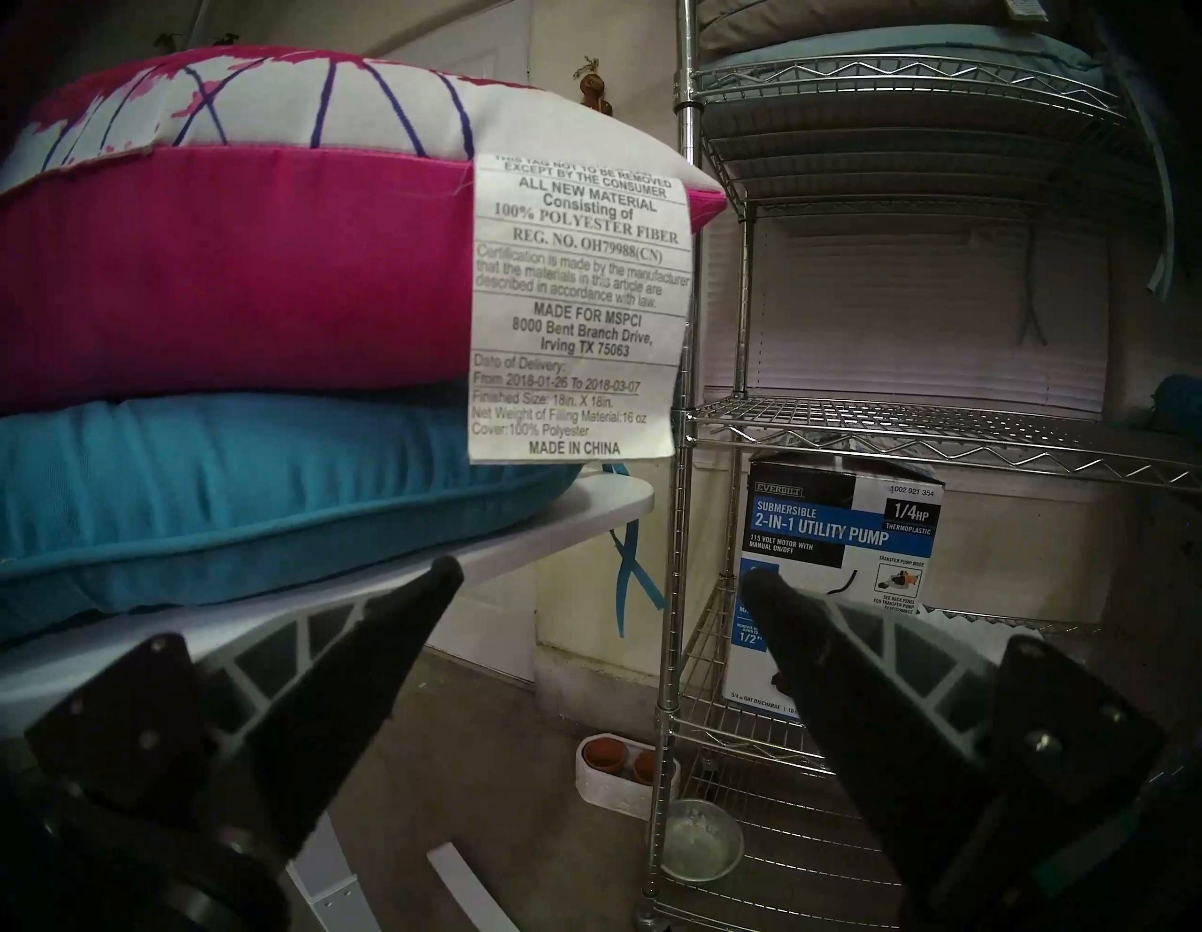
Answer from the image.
With respect to the cushion located at (189, 500), does the white care tag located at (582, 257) appear down or up in the frame?
=> up
Does the width of the white care tag exceed 0.03 m?
=> yes
Locate the cushion located at (189, 500) first; is the white care tag on its left or right side in the image?
=> right
